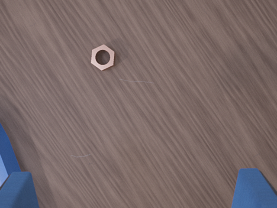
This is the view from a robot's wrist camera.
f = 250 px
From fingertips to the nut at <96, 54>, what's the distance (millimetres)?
~107 mm.
